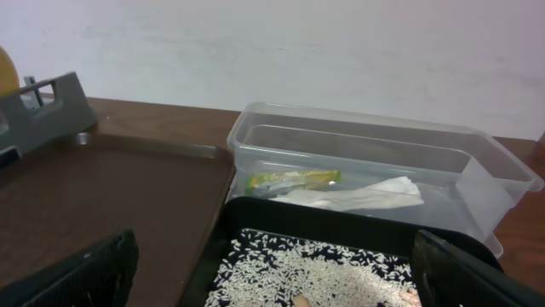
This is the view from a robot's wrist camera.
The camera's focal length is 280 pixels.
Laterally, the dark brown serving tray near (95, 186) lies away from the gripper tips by 233 mm left.
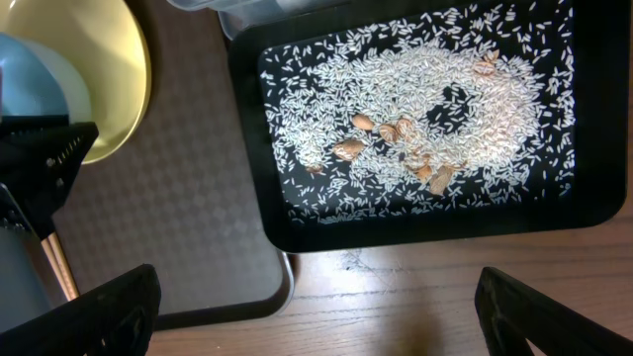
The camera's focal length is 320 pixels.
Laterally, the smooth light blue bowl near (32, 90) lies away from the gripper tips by 257 mm left.
